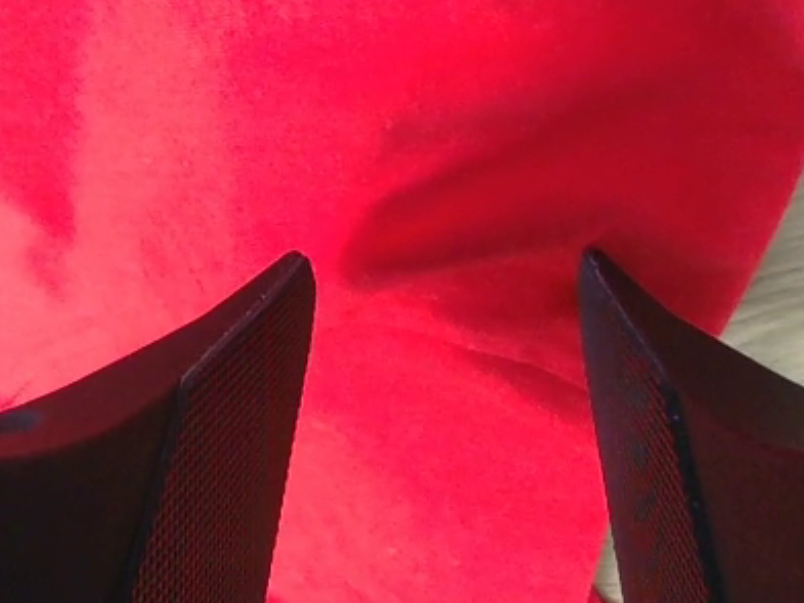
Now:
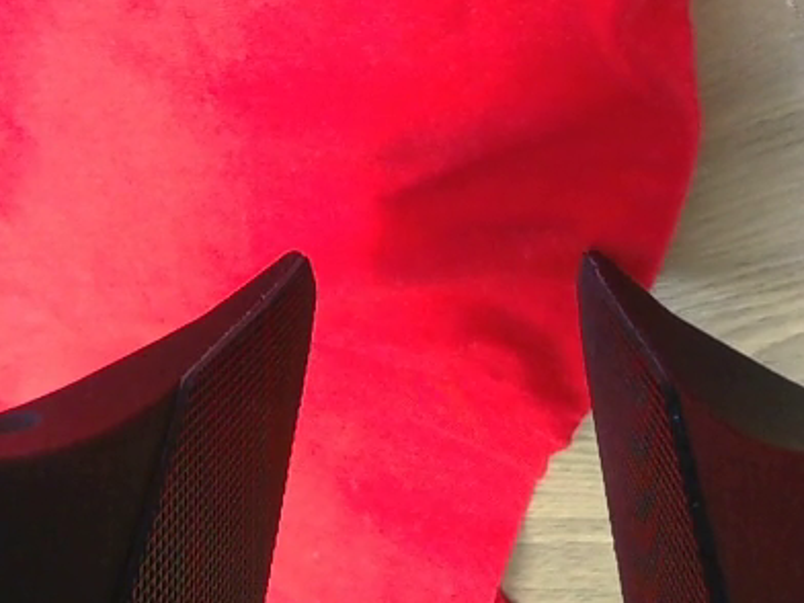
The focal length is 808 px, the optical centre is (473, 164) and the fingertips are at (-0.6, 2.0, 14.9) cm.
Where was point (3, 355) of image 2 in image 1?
[52, 349]
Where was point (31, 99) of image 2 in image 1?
[78, 72]
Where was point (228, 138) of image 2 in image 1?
[290, 108]
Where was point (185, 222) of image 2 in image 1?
[241, 203]
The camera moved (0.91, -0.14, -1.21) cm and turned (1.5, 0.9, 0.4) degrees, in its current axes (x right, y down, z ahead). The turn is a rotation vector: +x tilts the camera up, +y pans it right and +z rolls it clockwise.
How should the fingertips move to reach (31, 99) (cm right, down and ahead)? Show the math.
Same point in image 1: (78, 72)
Lens distortion: too large to triangulate
Depth ≈ 17.4 cm
Right of the camera = (x - centre x) · depth / focal length = (31 - 473) · 17.4 / 808 = -9.5 cm
Down from the camera = (y - centre y) · depth / focal length = (99 - 164) · 17.4 / 808 = -1.4 cm
From the fingertips = (right, down, depth) - fingertips = (-9.5, -1.4, 17.4) - (-0.6, 2.0, 14.9) = (-8.9, -3.4, 2.5) cm
Would closing now pinch that exact spot? no
